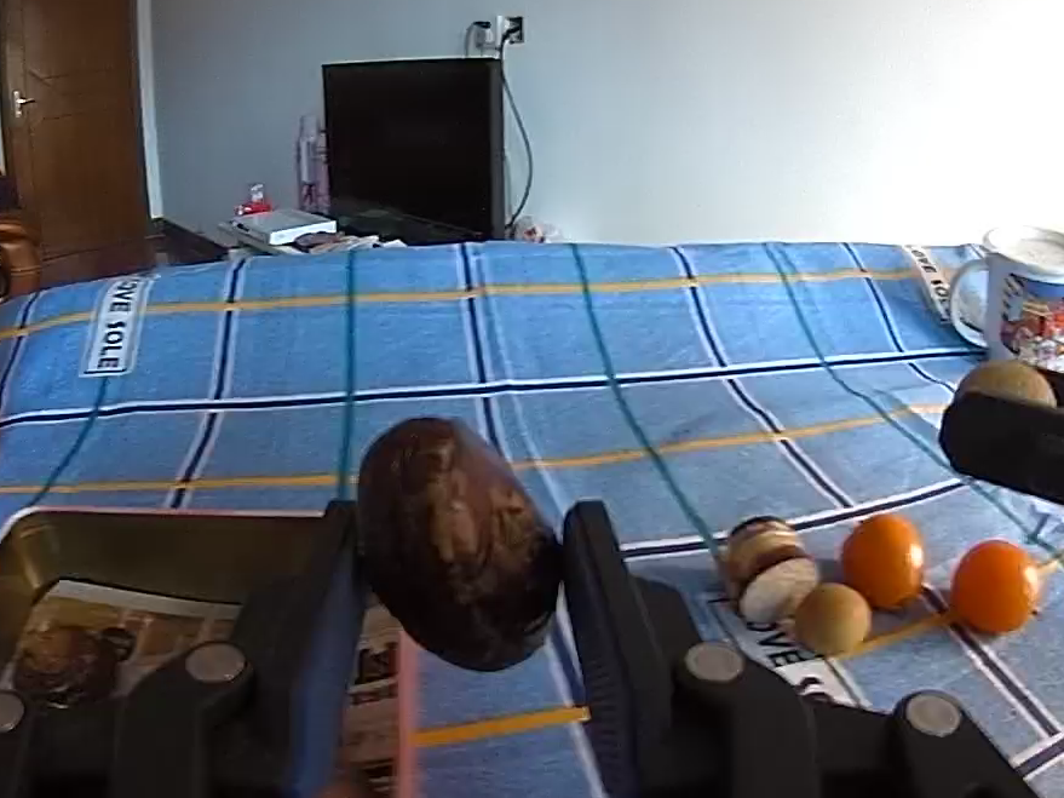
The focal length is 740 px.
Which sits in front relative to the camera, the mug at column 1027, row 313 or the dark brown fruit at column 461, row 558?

The dark brown fruit

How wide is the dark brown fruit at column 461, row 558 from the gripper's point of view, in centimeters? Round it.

3 centimeters

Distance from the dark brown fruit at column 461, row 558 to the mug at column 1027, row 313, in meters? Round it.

0.51 meters

